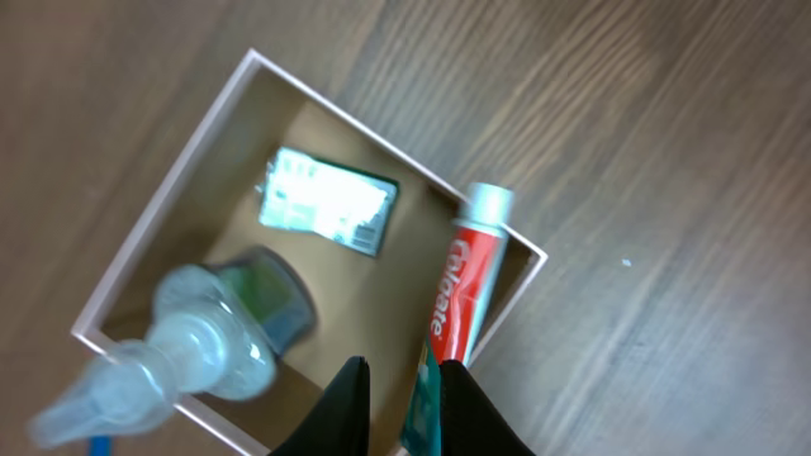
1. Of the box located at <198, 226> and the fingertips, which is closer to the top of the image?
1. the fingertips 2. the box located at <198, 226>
2. the box located at <198, 226>
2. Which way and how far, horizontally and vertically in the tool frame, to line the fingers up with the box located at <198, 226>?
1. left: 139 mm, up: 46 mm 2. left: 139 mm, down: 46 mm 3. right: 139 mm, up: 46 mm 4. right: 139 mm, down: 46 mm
2. left: 139 mm, down: 46 mm
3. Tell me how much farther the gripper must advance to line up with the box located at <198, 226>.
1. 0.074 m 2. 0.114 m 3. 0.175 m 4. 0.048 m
3. 0.175 m
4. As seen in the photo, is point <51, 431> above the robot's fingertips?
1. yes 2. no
2. no
